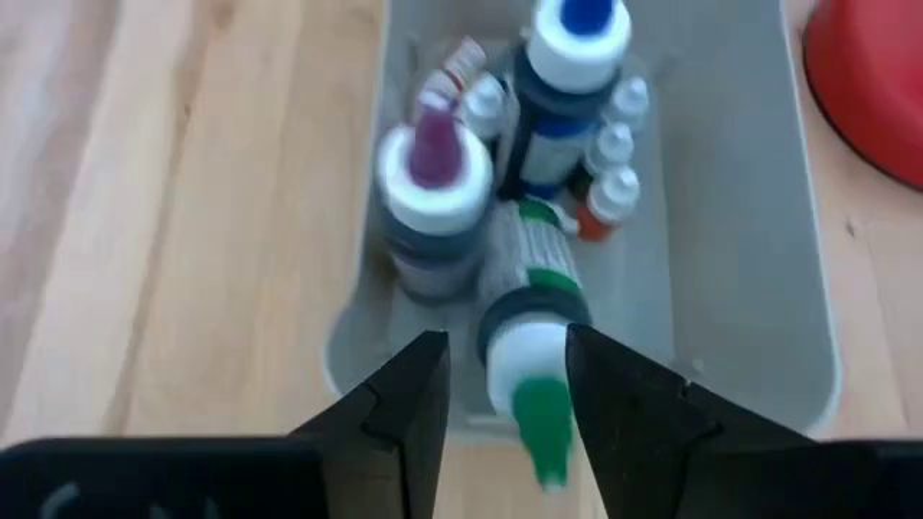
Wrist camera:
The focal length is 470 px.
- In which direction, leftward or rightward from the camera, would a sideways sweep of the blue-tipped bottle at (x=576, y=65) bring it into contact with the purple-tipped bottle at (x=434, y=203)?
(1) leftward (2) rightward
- 1
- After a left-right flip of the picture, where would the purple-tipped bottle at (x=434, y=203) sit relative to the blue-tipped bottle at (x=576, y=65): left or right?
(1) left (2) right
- 2
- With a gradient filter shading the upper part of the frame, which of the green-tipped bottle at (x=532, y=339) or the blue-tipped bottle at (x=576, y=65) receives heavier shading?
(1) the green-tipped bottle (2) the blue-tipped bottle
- 2
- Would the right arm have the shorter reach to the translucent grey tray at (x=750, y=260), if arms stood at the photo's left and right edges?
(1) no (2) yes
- 2
